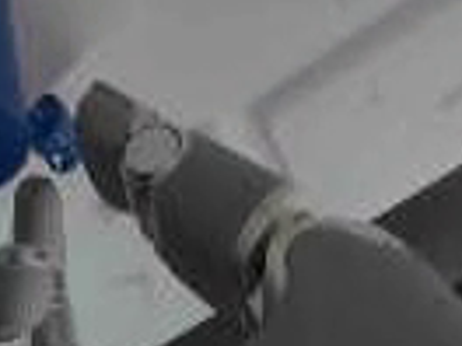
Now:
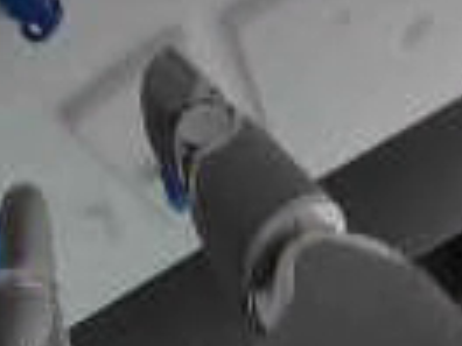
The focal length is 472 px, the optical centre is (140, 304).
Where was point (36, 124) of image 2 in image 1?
[73, 218]
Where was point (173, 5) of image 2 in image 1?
[201, 107]
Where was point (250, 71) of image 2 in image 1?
[283, 155]
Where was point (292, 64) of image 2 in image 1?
[325, 143]
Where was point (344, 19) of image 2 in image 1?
[377, 98]
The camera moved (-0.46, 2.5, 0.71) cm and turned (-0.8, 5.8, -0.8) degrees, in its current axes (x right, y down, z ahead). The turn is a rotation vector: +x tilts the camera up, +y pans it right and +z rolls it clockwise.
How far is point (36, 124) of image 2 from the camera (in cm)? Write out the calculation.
In image 1: (73, 218)
Lens distortion: too large to triangulate
Depth by eye ~ 17.2 cm
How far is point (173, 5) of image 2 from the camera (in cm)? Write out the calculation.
In image 1: (201, 107)
Lens distortion: too large to triangulate
Depth by eye ~ 14.4 cm
